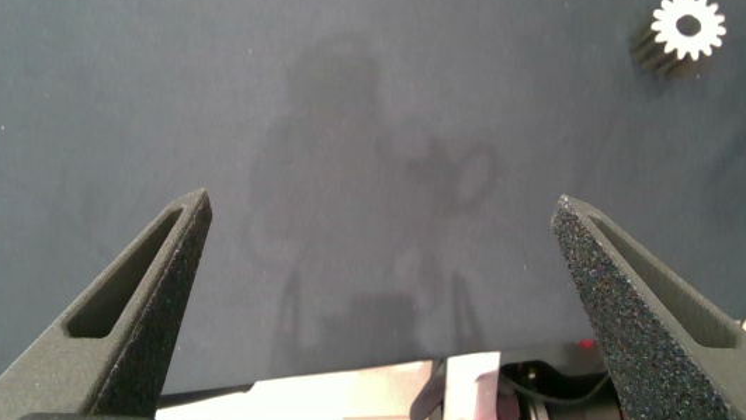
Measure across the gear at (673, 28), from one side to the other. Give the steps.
Physical size ≈ 3.8 cm
Opposite edges: (655, 11), (701, 56)
Size in pixels = √((701 − 655)² + (56 − 11)²) = 64 px
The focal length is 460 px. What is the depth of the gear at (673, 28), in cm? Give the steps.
Depth = focal length × physical size ÷ size in pixels = 460 × 3.8 ÷ 64 = 27.3 cm
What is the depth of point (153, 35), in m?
0.316
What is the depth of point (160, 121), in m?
0.308
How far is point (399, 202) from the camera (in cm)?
29.3
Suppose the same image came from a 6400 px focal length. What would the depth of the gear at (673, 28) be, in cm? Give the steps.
Depth = focal length × physical size ÷ size in pixels = 6400 × 3.8 ÷ 64 = 380.0 cm
